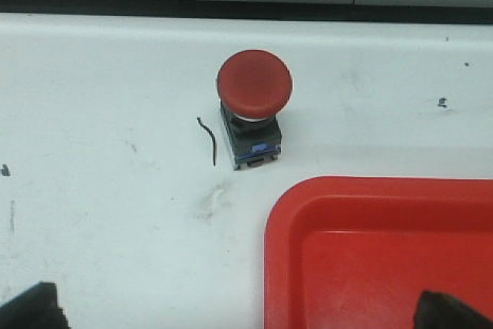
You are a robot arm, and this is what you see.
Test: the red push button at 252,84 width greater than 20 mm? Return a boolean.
True

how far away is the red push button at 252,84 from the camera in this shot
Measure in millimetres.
About 260 mm

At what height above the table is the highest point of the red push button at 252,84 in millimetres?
About 75 mm

